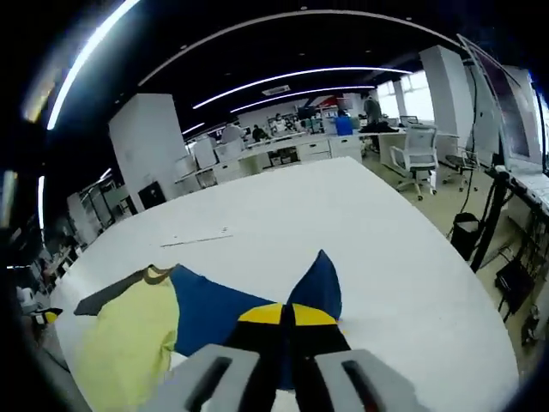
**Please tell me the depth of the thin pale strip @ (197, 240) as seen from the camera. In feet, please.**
1.6 feet

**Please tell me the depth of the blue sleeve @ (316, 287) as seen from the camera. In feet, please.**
0.4 feet

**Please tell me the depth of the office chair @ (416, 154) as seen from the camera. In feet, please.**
5.1 feet

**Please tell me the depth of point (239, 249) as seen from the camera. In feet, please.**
1.3 feet

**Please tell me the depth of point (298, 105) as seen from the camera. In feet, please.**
16.7 feet

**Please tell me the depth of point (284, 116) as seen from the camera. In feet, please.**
17.0 feet

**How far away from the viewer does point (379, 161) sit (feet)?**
10.2 feet

